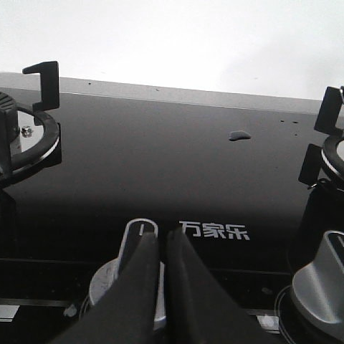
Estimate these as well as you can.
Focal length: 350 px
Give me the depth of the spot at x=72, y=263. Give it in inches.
8

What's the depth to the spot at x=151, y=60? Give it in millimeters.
535

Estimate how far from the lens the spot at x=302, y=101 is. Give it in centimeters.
57

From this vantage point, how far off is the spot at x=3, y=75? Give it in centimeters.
51

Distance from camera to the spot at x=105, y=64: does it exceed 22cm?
Yes

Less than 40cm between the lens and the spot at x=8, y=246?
Yes

